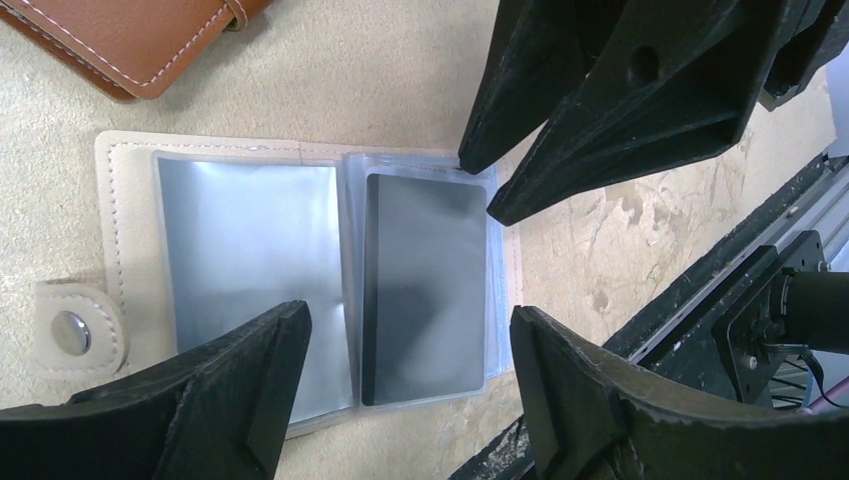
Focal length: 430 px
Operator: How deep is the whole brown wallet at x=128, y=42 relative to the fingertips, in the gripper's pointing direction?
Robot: I'd say 35 mm.
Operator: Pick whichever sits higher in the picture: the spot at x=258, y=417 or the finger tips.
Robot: In the picture, the finger tips appear higher than the spot at x=258, y=417.
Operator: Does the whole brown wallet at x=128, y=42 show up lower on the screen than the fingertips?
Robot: No.
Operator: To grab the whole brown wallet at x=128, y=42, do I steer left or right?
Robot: I'd say left.
